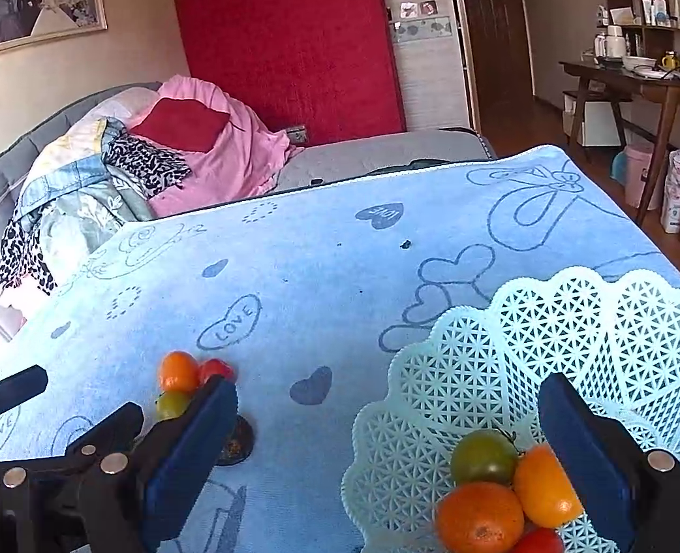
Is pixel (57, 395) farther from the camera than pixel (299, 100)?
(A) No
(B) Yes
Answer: (A) No
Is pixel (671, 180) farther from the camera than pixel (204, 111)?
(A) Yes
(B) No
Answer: (B) No
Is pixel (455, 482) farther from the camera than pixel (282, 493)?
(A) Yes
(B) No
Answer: (B) No
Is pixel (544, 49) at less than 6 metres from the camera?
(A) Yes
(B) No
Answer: (A) Yes
